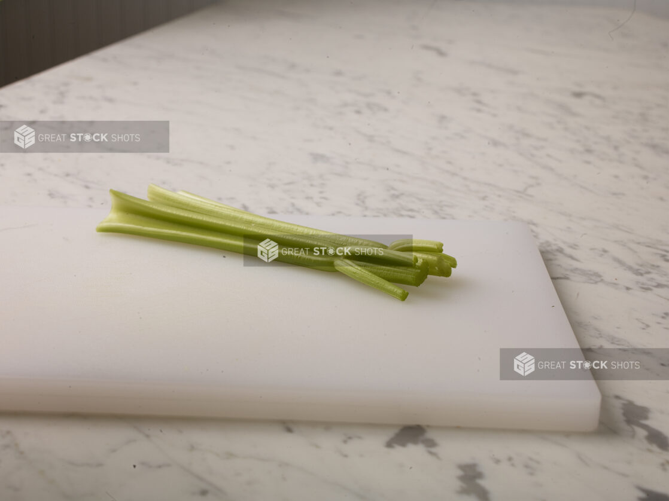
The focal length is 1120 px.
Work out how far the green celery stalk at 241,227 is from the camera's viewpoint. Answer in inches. 28.8 inches
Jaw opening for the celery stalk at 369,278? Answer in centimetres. 0.8 centimetres
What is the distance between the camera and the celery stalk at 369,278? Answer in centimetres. 68.7 centimetres
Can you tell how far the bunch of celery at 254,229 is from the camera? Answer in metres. 0.731 metres
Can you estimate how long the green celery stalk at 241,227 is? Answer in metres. 0.203 metres
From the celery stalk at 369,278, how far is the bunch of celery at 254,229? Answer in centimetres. 9.1 centimetres
